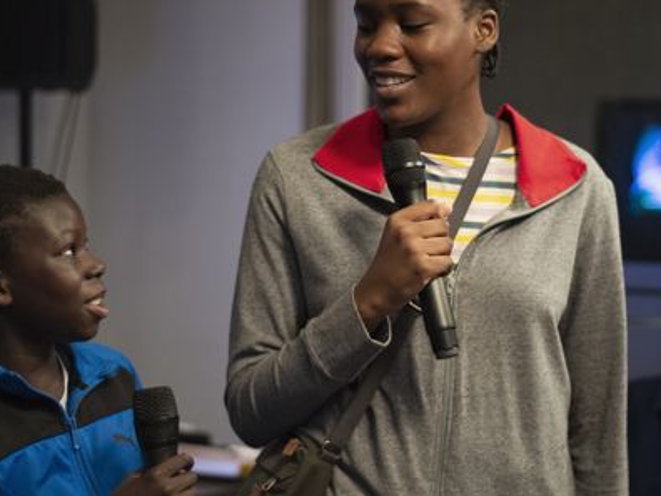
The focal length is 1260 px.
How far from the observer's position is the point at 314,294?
1461 millimetres

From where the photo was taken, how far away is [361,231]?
1.46 metres

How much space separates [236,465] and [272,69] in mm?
1460

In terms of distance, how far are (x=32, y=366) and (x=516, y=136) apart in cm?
64

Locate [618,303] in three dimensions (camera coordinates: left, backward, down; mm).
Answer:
(-339, -1468, 65)

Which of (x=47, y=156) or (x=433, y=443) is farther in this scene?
(x=47, y=156)

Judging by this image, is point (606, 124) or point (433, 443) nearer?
point (433, 443)

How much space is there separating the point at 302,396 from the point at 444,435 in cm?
16

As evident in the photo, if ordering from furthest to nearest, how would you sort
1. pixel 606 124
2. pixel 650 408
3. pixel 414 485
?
1. pixel 606 124
2. pixel 650 408
3. pixel 414 485

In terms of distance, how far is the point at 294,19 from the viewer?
3.92 metres

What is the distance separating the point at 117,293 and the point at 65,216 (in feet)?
9.31

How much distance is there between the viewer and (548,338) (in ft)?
4.67

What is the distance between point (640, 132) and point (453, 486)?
238cm

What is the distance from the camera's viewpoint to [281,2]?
155 inches

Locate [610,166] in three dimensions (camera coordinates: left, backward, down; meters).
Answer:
(-0.81, -3.61, -0.24)

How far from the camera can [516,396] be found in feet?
4.64

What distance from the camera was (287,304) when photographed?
148cm

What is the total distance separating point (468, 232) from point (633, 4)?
7.62 ft

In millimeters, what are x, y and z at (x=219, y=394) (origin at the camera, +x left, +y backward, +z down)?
(360, -4104, 476)

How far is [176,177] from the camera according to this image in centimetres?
417

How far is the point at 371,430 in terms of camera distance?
1.43 meters

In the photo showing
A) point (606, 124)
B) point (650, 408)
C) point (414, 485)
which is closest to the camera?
point (414, 485)
